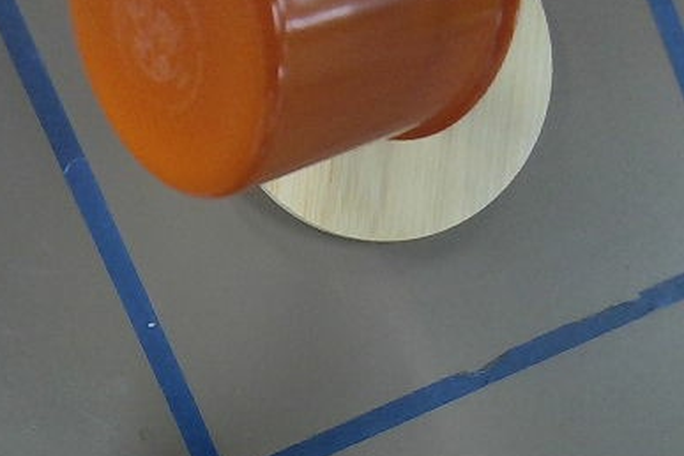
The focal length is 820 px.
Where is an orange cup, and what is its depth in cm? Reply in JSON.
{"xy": [248, 55], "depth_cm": 14.4}
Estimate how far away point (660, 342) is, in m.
0.335
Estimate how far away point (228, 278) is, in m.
0.315
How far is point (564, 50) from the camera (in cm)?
32.1
